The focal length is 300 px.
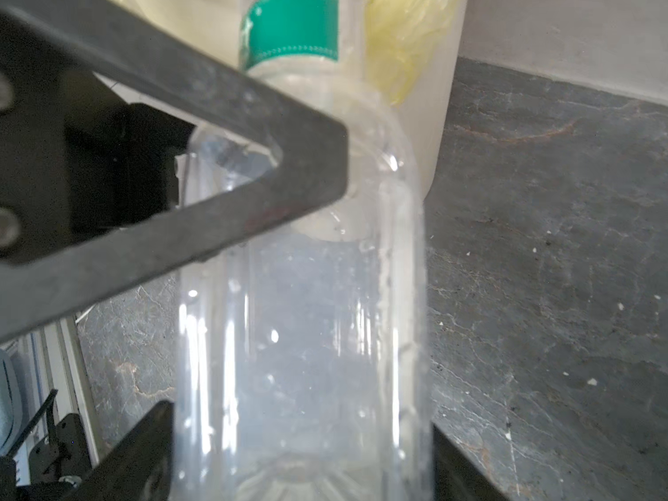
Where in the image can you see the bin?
[431,117]

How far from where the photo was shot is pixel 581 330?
29.6 centimetres

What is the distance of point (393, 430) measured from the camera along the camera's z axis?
0.258ft

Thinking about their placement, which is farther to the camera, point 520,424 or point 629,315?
point 629,315

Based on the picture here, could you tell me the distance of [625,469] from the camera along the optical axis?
9.92 inches

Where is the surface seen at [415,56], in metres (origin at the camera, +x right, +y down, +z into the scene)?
(0.045, -0.104, 0.178)

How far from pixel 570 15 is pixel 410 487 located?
52.2 cm

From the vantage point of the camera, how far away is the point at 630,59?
0.397 meters

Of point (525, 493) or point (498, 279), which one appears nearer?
point (525, 493)

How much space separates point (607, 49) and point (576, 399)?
1.237 feet

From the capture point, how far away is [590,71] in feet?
1.383

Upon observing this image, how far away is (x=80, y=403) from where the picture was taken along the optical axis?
34.7cm

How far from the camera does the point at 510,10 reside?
1.424 feet

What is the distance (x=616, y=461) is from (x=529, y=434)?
5.0 centimetres

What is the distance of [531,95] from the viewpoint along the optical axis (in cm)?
42.7

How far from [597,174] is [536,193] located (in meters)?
0.058

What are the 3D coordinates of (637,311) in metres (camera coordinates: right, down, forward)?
(0.250, 0.047, 0.296)

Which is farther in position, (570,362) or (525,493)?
(570,362)
